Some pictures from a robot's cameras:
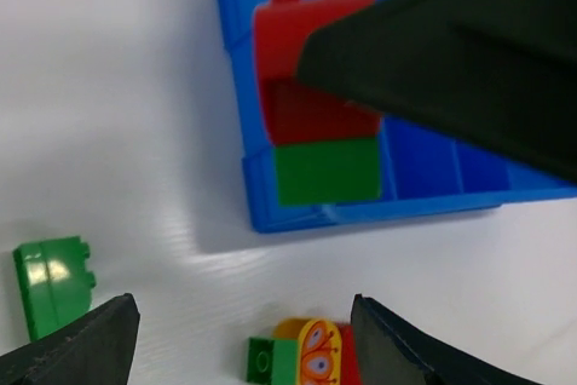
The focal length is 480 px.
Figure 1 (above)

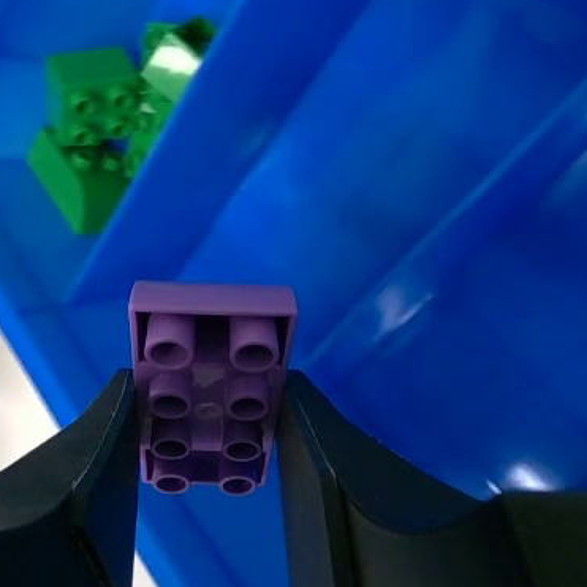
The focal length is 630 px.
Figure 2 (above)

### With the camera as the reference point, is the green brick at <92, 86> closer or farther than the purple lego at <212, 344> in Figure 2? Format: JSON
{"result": "farther"}

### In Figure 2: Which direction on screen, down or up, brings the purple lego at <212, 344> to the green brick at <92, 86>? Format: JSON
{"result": "up"}

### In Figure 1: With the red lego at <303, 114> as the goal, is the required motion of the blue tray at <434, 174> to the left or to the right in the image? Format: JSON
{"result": "left"}

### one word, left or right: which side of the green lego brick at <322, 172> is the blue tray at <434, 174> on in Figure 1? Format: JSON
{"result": "right"}

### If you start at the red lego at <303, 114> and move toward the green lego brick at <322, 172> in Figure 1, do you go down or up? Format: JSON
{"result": "down"}

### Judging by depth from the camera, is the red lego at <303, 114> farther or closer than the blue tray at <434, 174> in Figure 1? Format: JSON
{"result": "closer"}

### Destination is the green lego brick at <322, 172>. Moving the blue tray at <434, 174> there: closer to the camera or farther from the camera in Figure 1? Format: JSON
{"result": "closer"}

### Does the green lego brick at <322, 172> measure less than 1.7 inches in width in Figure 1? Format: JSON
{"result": true}

